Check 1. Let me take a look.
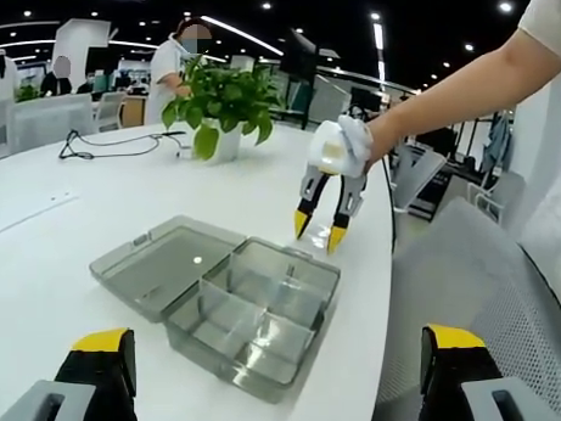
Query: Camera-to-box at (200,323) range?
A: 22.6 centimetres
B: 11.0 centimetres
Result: A
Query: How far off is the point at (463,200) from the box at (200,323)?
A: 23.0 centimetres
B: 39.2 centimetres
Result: B
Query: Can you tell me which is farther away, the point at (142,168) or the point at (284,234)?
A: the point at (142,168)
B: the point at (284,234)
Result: A
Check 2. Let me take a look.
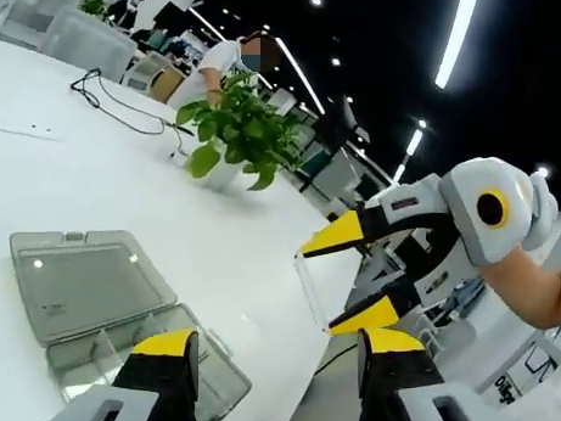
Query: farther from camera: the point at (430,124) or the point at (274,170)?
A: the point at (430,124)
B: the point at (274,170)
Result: A
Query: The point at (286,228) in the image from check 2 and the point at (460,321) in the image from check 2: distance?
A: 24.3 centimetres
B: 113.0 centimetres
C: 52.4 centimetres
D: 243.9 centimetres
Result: D
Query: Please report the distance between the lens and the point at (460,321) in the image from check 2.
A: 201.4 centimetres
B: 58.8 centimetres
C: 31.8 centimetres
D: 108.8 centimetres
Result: A
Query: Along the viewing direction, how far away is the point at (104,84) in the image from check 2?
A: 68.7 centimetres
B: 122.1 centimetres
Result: A
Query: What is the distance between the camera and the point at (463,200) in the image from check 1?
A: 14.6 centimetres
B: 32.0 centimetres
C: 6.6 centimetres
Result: B
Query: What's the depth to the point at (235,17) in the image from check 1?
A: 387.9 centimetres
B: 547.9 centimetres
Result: A
